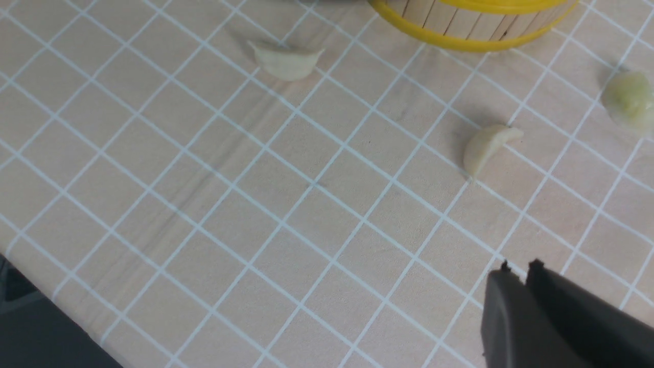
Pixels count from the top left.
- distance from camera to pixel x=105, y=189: 353 mm
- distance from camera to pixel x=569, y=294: 94 mm
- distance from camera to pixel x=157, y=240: 345 mm
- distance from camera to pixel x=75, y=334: 394 mm
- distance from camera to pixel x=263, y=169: 363 mm
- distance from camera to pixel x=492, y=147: 360 mm
